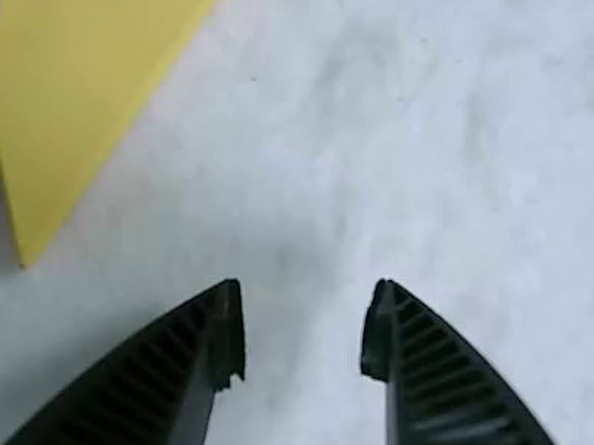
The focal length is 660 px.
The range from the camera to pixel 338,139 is 13.3 cm.
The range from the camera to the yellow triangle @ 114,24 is 12.1 cm.
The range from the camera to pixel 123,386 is 10.0 cm.
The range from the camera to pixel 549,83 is 14.4 cm.
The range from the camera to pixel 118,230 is 12.3 cm.
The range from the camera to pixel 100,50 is 12.0 cm.
